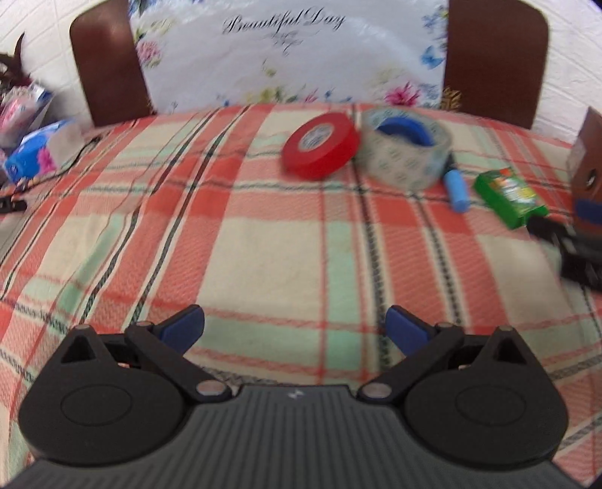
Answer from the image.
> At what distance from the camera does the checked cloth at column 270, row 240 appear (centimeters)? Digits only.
18.9
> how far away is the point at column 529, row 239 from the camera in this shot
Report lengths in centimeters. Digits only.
17.7
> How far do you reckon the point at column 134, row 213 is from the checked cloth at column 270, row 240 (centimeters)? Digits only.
12.9
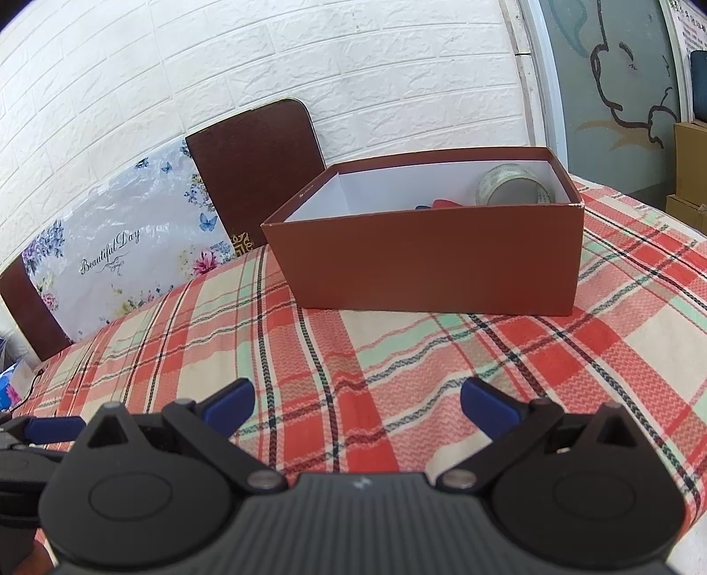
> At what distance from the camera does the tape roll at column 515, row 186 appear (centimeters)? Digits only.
29.8
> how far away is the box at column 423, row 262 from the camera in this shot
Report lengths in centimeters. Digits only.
25.2
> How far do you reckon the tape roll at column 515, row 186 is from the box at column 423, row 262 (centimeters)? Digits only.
14.8
